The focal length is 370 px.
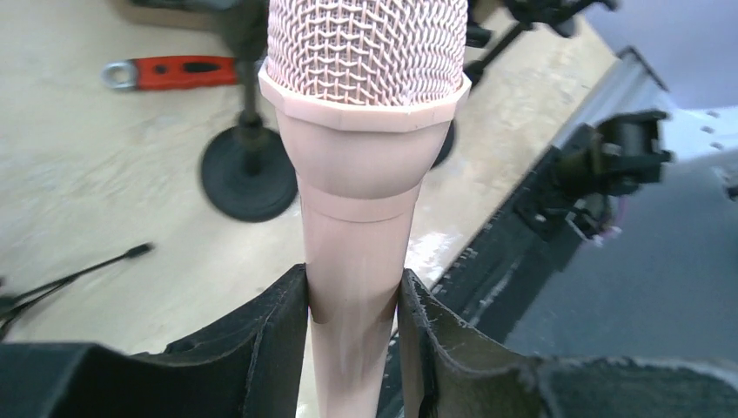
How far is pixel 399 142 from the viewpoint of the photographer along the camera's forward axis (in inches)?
3.10

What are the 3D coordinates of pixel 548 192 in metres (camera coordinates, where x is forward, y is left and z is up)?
(0.519, -0.242, 0.028)

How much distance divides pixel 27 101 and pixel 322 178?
0.44 meters

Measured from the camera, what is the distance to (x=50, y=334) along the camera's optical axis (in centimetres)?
33.6

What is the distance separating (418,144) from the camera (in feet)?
0.27

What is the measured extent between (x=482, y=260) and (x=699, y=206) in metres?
0.43

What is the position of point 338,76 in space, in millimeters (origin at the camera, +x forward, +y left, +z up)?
(70, 7, 26)

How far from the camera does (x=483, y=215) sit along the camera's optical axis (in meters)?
0.50

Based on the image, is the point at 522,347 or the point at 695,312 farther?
the point at 695,312

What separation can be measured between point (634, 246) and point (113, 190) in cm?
68.3

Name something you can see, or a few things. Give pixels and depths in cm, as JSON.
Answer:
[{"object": "handle", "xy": [355, 261], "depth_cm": 10.7}]

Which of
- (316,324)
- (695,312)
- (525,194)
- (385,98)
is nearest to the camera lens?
(385,98)

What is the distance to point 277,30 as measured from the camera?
0.07m

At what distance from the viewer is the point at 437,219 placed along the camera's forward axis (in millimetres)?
475

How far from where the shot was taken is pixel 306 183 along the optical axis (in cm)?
9.4

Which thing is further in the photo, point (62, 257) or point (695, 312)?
point (695, 312)

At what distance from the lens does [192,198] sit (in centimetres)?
39.3

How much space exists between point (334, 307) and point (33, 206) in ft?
1.27
